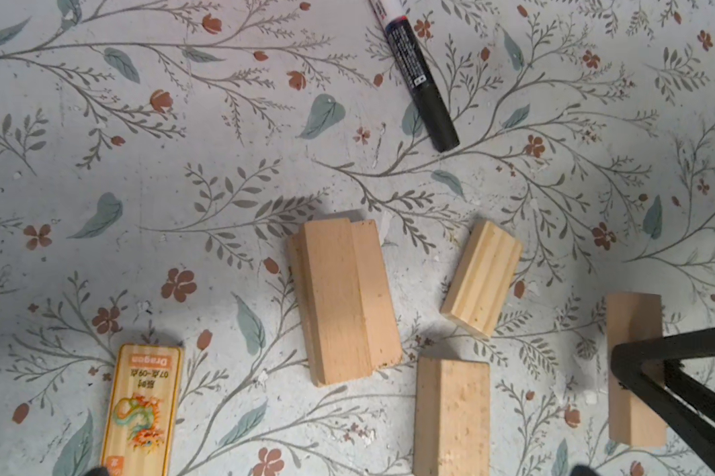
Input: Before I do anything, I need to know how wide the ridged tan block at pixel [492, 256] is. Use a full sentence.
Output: Measured across, the ridged tan block at pixel [492, 256] comes to 1.3 inches.
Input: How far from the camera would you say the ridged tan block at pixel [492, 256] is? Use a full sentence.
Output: The camera depth at the ridged tan block at pixel [492, 256] is 10.6 inches.
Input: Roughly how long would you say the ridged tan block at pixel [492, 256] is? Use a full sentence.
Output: The length of the ridged tan block at pixel [492, 256] is about 2.4 inches.
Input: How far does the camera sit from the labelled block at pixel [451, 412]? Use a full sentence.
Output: The image puts the labelled block at pixel [451, 412] at a depth of 9.1 inches.
